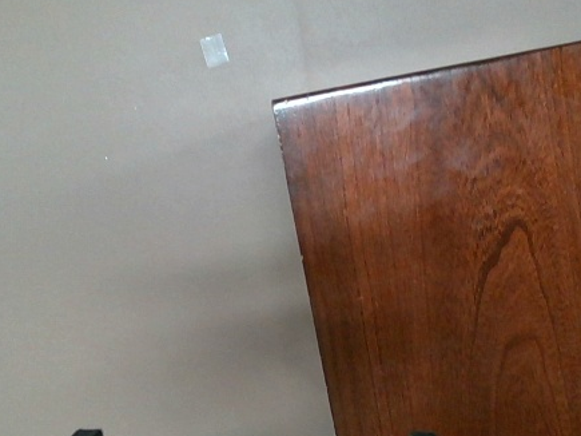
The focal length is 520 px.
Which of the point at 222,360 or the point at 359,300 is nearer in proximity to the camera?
the point at 359,300

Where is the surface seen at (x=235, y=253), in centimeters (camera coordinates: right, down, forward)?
(-6.3, 4.1, 59.1)

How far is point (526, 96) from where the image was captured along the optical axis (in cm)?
35.7

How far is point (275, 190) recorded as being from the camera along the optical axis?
580mm

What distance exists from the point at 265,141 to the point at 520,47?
0.287 metres

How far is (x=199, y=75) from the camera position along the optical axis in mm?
561

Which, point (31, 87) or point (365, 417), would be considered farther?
point (31, 87)

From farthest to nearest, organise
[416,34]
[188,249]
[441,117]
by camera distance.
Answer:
[188,249], [416,34], [441,117]

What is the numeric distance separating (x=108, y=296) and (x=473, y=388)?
413mm

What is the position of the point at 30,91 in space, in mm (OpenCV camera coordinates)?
(-282, -136, 564)

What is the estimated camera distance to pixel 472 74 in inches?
14.00

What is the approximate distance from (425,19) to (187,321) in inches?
16.66

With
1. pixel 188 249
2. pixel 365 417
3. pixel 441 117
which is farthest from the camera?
pixel 188 249

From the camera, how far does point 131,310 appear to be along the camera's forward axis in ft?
1.975

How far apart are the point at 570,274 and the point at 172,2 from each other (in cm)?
45.6

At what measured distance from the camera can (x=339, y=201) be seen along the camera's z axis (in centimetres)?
36.8

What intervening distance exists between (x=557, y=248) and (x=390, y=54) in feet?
0.919

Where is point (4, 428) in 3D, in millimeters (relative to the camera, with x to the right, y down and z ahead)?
(-357, 262, 626)

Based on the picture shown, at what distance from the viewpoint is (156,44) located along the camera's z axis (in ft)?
1.824

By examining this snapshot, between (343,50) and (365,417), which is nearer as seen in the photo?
(365,417)

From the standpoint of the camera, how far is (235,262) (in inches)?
23.33

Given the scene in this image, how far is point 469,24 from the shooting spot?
0.550 meters

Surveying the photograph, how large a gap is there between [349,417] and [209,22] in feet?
1.359
